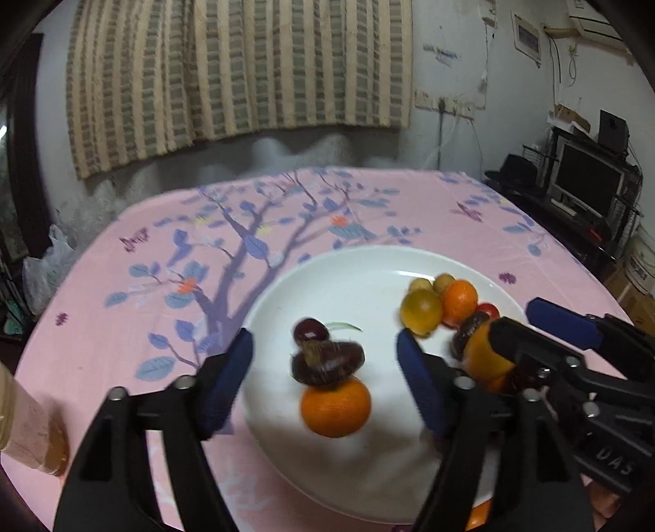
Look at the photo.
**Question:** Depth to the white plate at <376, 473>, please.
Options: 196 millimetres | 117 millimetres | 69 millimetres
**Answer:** 117 millimetres

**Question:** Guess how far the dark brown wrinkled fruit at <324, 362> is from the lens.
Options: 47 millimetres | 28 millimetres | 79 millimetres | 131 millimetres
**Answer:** 131 millimetres

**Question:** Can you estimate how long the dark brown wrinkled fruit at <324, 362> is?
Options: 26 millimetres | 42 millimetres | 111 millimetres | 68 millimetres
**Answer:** 42 millimetres

